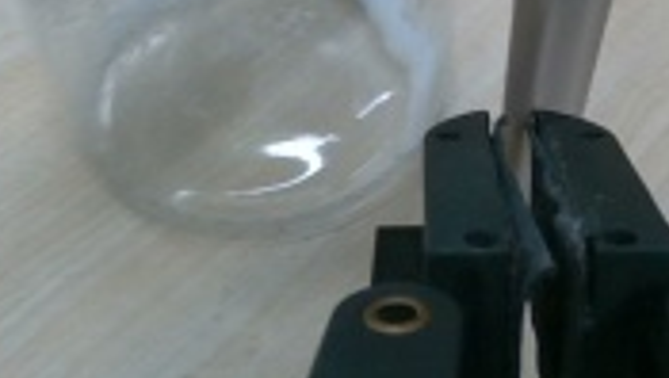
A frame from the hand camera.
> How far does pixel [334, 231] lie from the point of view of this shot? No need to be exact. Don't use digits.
One hundred sixty-one millimetres.
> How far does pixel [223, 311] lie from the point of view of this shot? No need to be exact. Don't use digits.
One hundred fifty-three millimetres.
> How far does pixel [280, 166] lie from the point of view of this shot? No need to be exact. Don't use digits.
One hundred sixty-five millimetres.
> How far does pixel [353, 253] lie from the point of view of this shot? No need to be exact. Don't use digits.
One hundred fifty-eight millimetres.
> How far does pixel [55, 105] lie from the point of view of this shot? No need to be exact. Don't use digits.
One hundred seventy-seven millimetres.
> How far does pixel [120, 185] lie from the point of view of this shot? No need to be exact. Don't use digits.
One hundred sixty-five millimetres.
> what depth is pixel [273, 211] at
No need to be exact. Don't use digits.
One hundred sixty-three millimetres.
